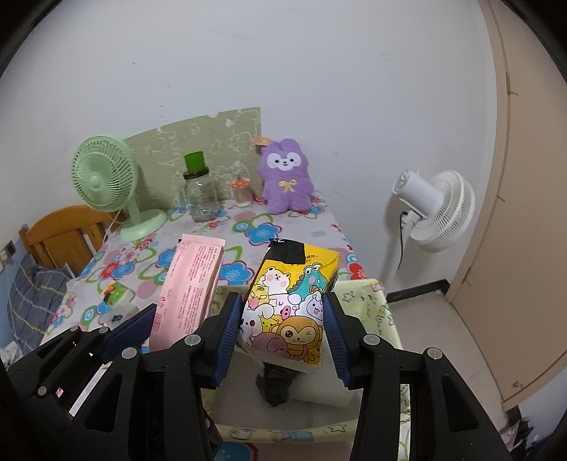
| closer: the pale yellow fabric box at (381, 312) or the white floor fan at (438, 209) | the pale yellow fabric box |
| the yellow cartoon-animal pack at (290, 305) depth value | 11.1 centimeters |
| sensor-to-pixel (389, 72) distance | 47.9 centimeters |
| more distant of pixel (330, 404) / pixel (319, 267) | pixel (330, 404) |
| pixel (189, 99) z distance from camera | 50.2 centimeters |
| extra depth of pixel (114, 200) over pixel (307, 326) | 33.2 centimeters |
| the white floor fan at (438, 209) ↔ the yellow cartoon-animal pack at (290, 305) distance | 65.3 centimeters |
